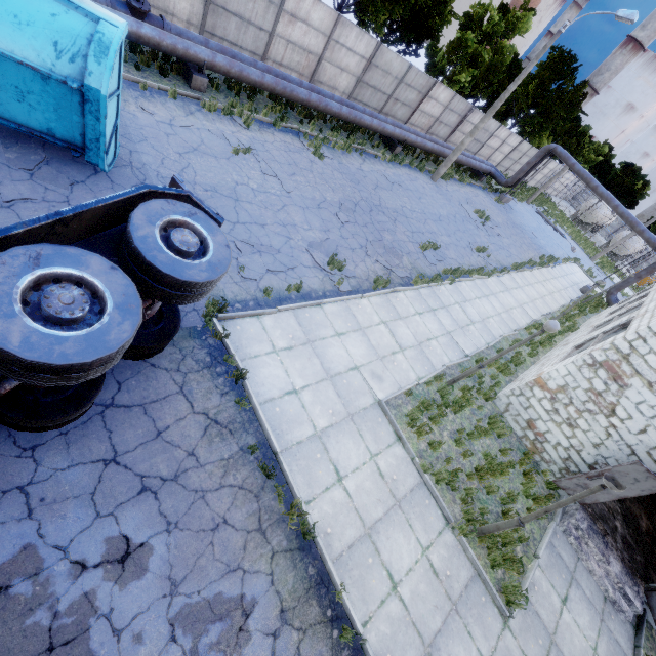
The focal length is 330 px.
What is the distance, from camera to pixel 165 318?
227 inches

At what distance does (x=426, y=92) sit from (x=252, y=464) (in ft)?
81.3

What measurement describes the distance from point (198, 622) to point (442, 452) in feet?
20.2

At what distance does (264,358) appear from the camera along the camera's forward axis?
715 cm

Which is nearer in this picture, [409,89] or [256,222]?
[256,222]

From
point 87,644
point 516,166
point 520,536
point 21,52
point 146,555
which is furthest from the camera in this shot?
point 516,166

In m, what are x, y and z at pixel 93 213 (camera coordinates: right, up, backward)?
(-2.68, 1.31, -3.76)

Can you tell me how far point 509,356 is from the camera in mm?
13312

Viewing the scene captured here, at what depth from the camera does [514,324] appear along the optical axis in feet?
50.3

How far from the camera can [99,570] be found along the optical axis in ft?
13.5

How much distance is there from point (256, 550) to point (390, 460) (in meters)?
3.41

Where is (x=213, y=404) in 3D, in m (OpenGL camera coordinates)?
(-2.10, -1.40, -6.02)

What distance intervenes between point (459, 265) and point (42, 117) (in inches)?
600

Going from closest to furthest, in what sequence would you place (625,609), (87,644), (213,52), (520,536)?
1. (87,644)
2. (520,536)
3. (625,609)
4. (213,52)

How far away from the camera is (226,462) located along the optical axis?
5.58 meters

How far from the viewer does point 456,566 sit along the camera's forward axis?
6770 mm

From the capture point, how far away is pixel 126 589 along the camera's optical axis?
4152 millimetres

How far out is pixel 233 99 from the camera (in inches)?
486

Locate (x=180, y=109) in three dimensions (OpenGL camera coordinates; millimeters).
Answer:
(-4852, 7219, -10820)

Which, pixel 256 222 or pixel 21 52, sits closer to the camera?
pixel 21 52

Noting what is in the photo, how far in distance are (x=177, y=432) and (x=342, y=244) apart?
8.12 metres

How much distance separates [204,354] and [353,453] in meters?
3.70
